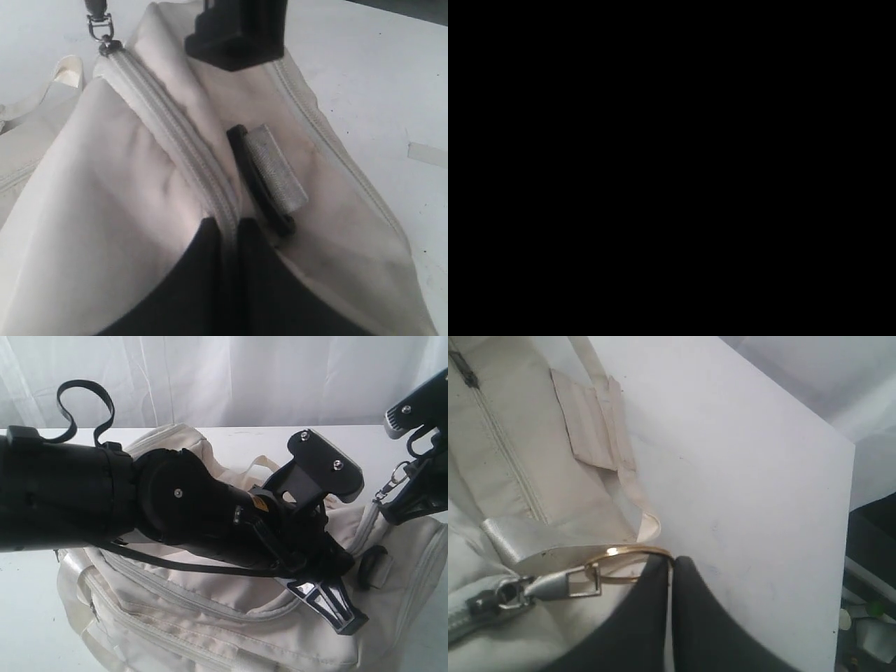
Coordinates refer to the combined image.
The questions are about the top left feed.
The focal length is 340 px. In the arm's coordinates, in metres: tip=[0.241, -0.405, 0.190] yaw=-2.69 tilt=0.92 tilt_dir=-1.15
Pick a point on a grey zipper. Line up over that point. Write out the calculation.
Grey zipper: at (168, 133)
Spot straight below the gripper: (215, 314)
Error right in the image ≈ -0.022 m
Error up in the image ≈ 0.039 m
Image right, in the arm's axes = (cos(yaw), sin(yaw)) = (cos(-2.69), sin(-2.69)) = (-0.900, -0.436)
Image up, in the arm's axes = (-sin(yaw), cos(yaw)) = (0.436, -0.900)
Move = error right × image right + error up × image up = -0.022 × (-0.900, -0.436) + 0.039 × (0.436, -0.900) = (0.037, -0.026) m
Goal = tip + move = (0.241, -0.405) + (0.037, -0.026) = (0.278, -0.431) m
Length of the move = √(0.037² + (-0.026)²) = 0.045 m
Lined up before the move (within 0.02 m)? 0.045 ≥ 0.02, so no
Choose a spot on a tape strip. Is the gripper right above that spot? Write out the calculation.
Tape strip: at (426, 154)
Spot straight below the gripper: (215, 314)
Error right in the image ≈ 0.208 m
Error up in the image ≈ 0.146 m
Image right, in the arm's axes = (cos(yaw), sin(yaw)) = (cos(-2.69), sin(-2.69)) = (-0.900, -0.436)
Image up, in the arm's axes = (-sin(yaw), cos(yaw)) = (0.436, -0.900)
Move = error right × image right + error up × image up = 0.208 × (-0.900, -0.436) + 0.146 × (0.436, -0.900) = (-0.124, -0.222) m
Goal = tip + move = (0.241, -0.405) + (-0.124, -0.222) = (0.117, -0.627) m
Length of the move = √((-0.124)² + (-0.222)²) = 0.254 m
Lined up (within 0.02 m)? 0.254 ≥ 0.02, so no
